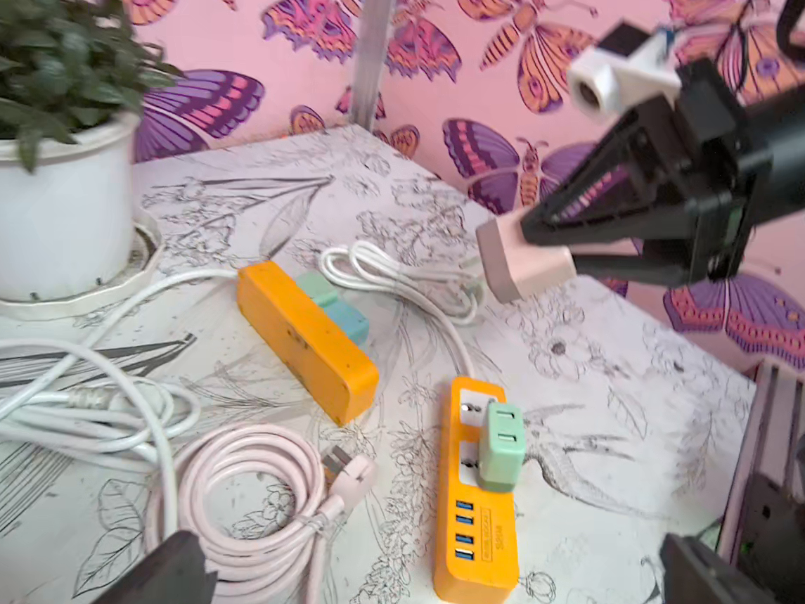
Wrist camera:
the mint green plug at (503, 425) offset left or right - 0.05 metres to the right.
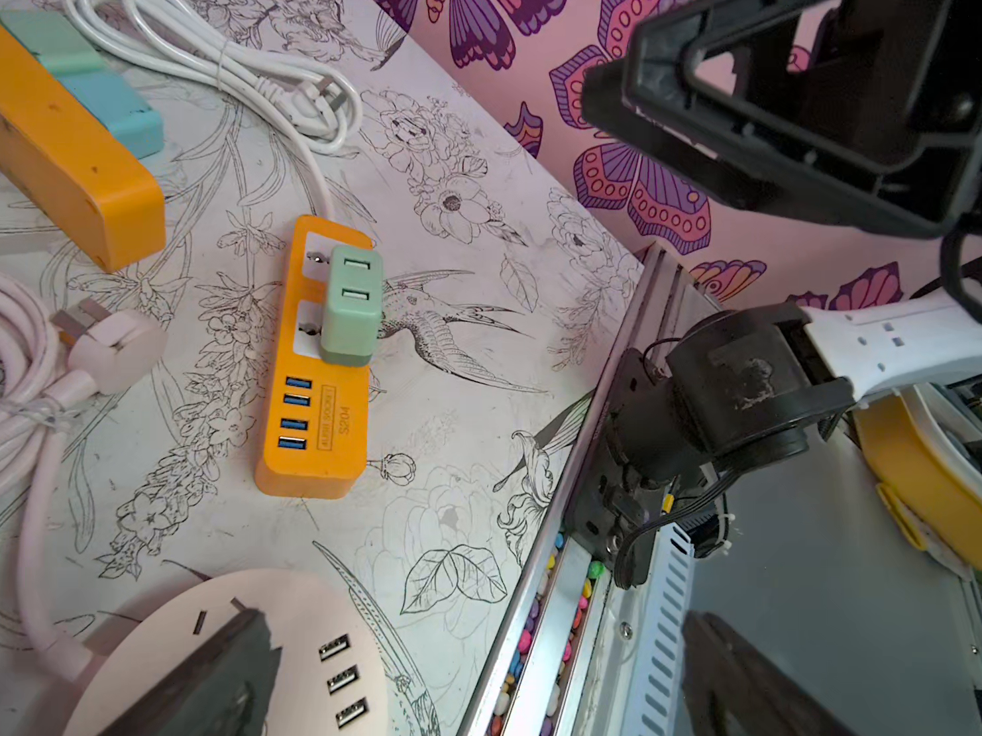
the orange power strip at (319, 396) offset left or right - 0.08 metres to the left.
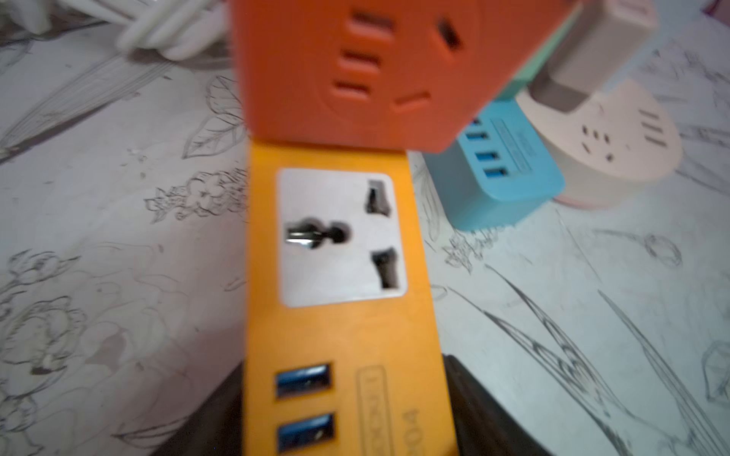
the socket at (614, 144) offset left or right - 0.15 metres to the right.
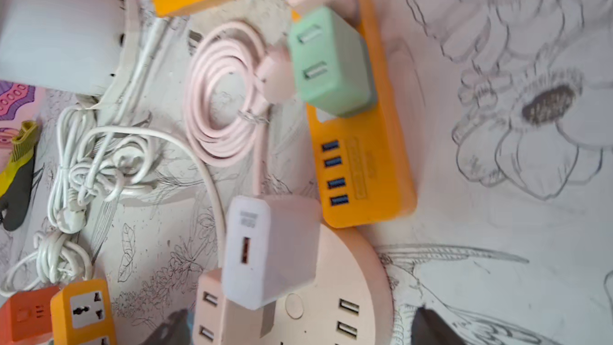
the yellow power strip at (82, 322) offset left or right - 0.25 metres to the left.
